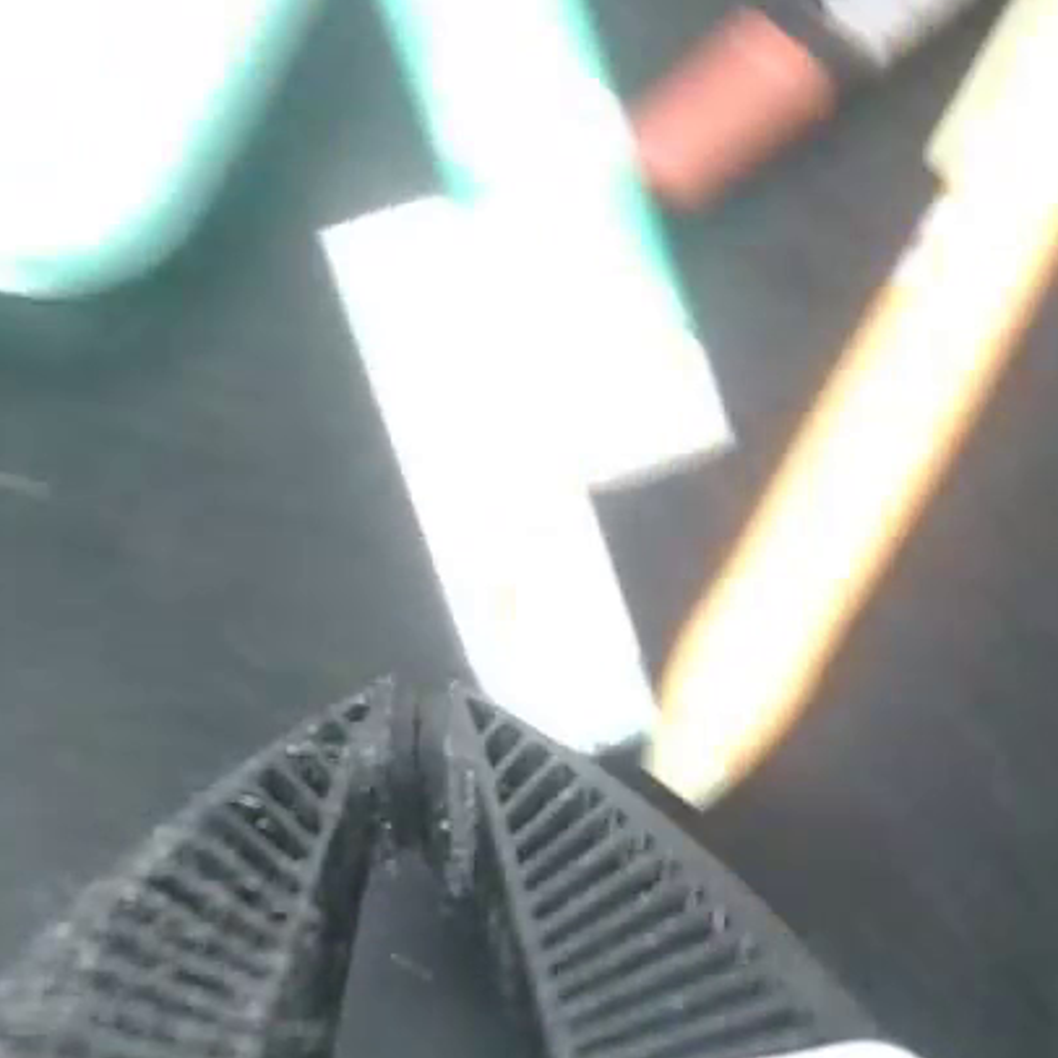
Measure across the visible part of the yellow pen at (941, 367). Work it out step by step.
Actual size ≈ 2.0 cm
Edges: (861, 322), (991, 396)
Apparent size = √((991 − 861)² + (396 − 322)²) = 150 px
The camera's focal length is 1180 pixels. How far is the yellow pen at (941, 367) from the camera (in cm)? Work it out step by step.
Distance = focal length × actual size / apparent size = 1180 × 2.0 / 150 = 15.7 cm
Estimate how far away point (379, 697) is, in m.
0.13
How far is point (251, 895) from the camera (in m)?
0.10
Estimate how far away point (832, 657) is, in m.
0.15
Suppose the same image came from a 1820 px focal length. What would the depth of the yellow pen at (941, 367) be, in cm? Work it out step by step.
Distance = focal length × actual size / apparent size = 1820 × 2.0 / 150 = 24.3 cm
